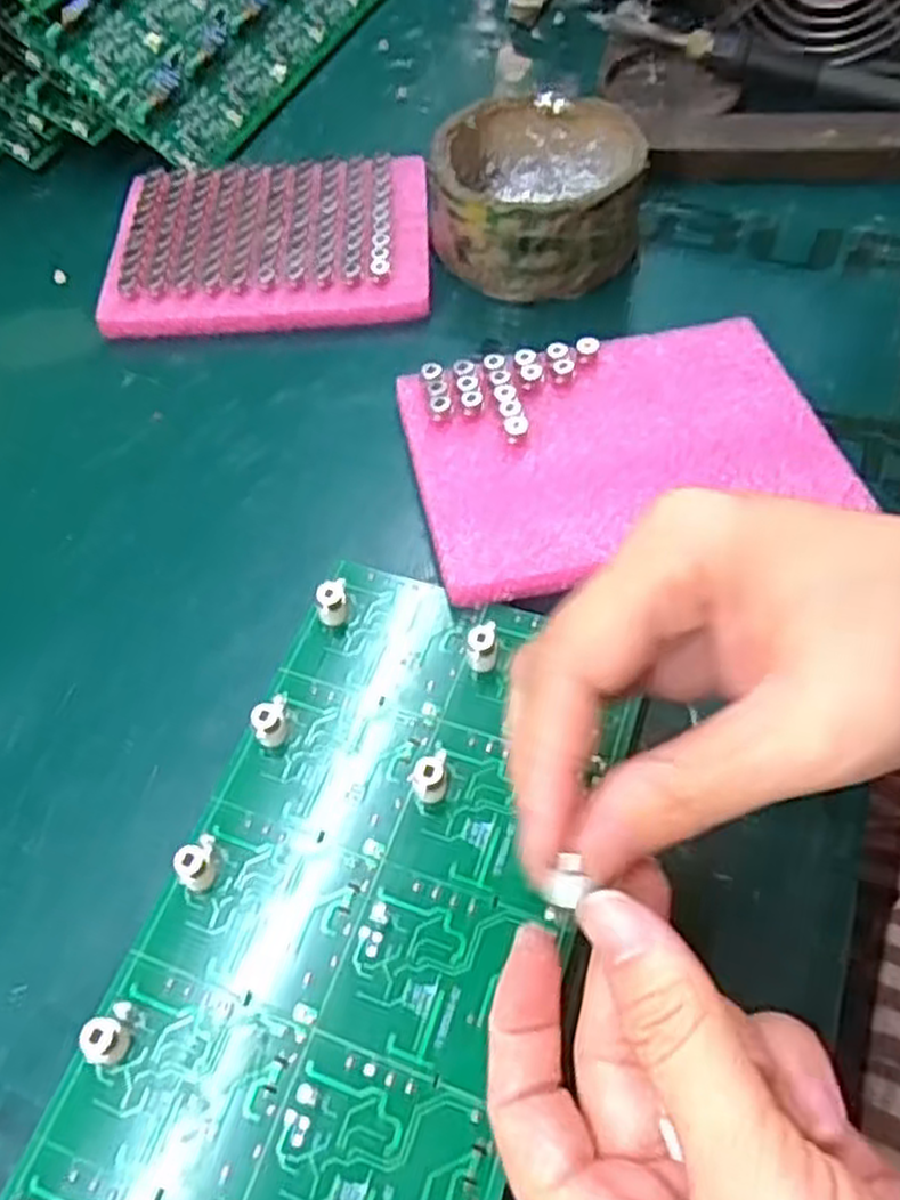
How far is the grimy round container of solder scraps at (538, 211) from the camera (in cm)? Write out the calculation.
Edge pixels: (427, 186), (643, 186)
True span ≈ 9.3 cm
Span in pixels = 643 − 427 = 216 px
Focal length ≈ 910 px
Distance from the camera = focal length × true span / span in pixels = 910 × 9.3 / 216 = 39.2 cm
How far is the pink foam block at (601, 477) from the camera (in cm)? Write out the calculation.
Edge pixels: (419, 502), (811, 406)
True span ≈ 14.6 cm
Span in pixels = √((811 − 419)² + (502 − 406)²) = 404 px
Distance from the camera = focal length × true span / span in pixels = 910 × 14.6 / 404 = 32.9 cm
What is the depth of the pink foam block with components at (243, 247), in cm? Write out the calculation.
Edge pixels: (109, 258), (429, 238)
True span ≈ 14.4 cm
Span in pixels = √((429 − 109)² + (258 − 238)²) = 321 px
Distance from the camera = focal length × true span / span in pixels = 910 × 14.4 / 321 = 40.8 cm
